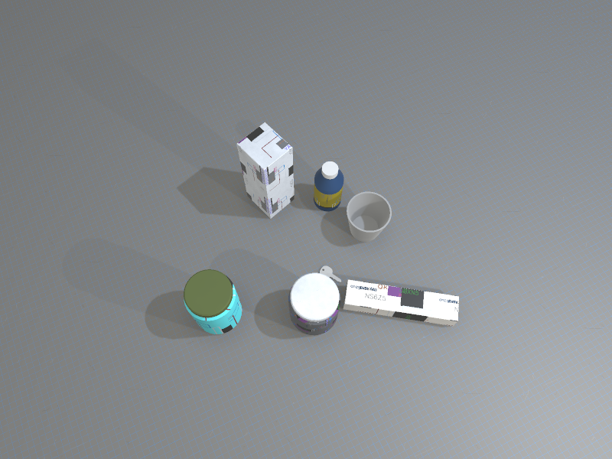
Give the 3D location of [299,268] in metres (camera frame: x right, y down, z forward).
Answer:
(-0.012, 0.075, 1.014)

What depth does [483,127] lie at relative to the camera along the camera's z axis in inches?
45.02

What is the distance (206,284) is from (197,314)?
5.0cm

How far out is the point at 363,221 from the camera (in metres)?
1.049

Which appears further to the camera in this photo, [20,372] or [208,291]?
[20,372]

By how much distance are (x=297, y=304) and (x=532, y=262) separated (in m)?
0.476

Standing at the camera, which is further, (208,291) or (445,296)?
(445,296)

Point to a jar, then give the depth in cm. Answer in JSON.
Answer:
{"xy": [314, 304], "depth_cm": 87.8}

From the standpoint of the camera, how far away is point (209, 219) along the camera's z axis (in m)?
1.053

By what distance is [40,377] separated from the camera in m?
0.931

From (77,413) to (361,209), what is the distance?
62.5 centimetres

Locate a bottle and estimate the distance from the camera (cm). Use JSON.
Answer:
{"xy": [328, 187], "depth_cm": 97.7}

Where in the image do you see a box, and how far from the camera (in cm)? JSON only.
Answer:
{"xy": [402, 303], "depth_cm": 94.8}

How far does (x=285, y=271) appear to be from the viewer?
1011mm

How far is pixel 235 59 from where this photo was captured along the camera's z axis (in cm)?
121.4

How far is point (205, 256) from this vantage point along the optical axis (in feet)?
3.355

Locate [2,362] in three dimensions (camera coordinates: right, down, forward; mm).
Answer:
(-538, 236, 942)

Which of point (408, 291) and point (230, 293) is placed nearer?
point (230, 293)

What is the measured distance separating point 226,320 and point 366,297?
25.1cm

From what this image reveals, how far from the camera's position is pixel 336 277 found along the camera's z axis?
1005mm
